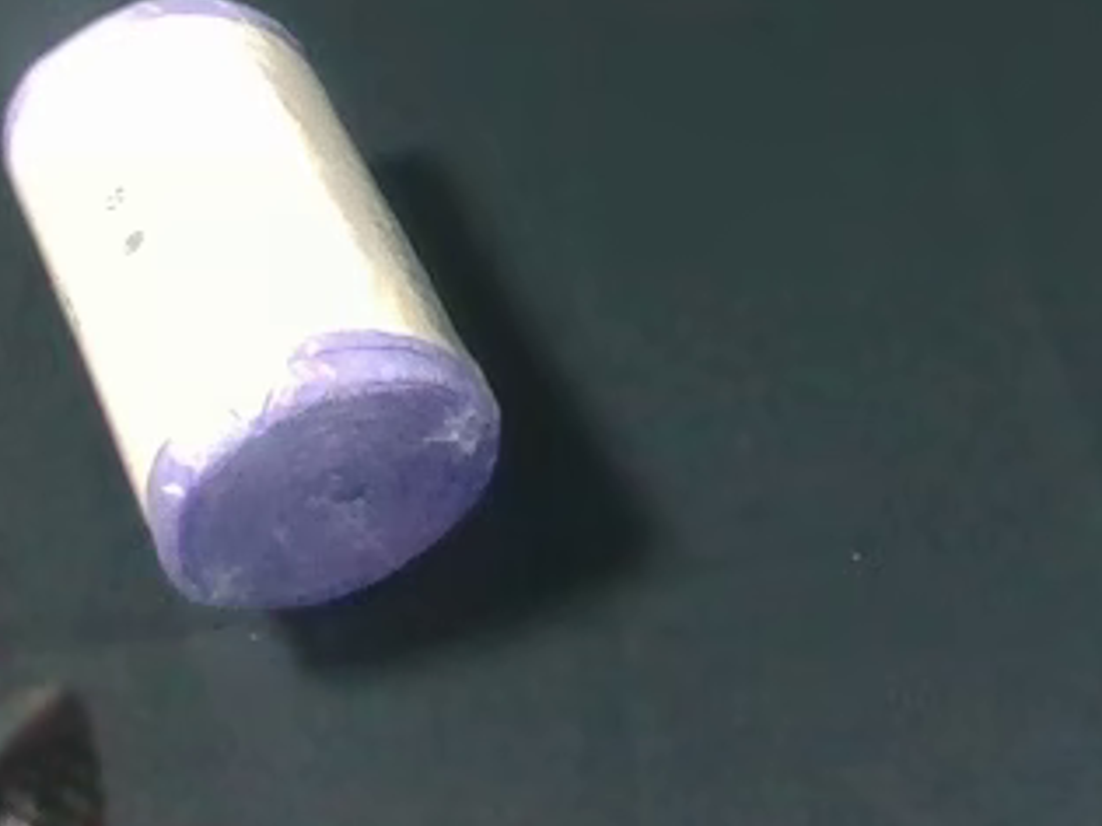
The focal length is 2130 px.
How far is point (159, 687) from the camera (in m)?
0.410
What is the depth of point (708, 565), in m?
0.419
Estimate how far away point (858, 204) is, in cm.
47.6
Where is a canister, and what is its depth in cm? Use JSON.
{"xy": [239, 299], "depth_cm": 39.3}
